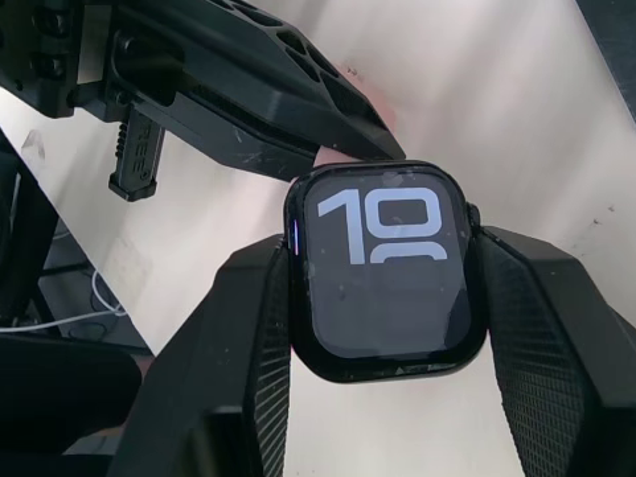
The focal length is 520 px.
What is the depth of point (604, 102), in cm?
14.1
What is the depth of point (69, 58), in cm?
11.3
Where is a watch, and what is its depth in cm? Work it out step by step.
Location: (388, 304)
Edge pixels: (374, 162), (392, 377)
Apparent span = √((392 - 374)² + (377 - 162)²) = 216 px
Real span ≈ 3.8 cm
Distance = focal length · real span / apparent span = 520 · 3.8 / 216 = 9.1 cm
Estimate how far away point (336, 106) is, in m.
0.110
